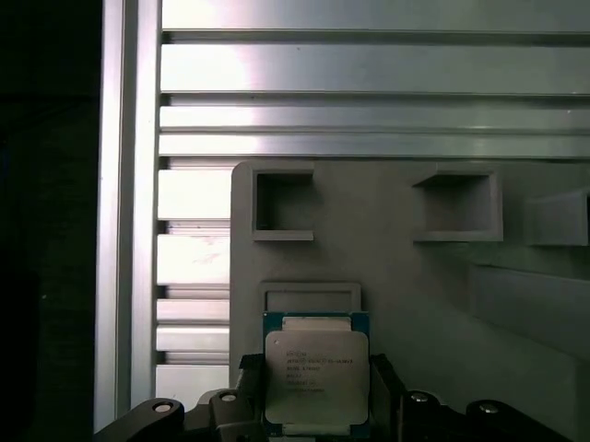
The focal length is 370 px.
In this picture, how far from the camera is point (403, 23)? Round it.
23 cm
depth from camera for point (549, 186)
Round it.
22 cm
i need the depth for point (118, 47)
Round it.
23 cm
